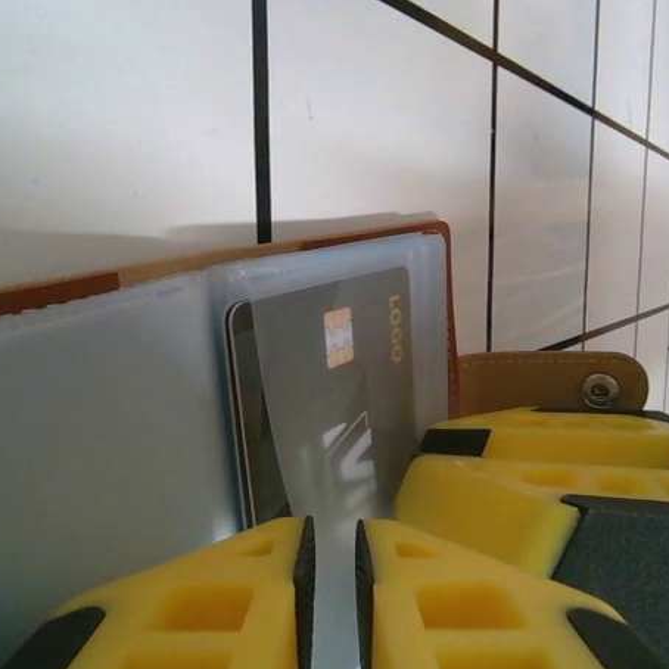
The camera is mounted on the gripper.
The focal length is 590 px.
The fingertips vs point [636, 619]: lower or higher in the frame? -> In the frame, the fingertips appear higher than point [636, 619].
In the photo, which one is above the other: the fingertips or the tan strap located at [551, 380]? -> The tan strap located at [551, 380] appears above the fingertips in the photo.
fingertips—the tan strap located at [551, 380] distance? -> Close to 9.6 cm.
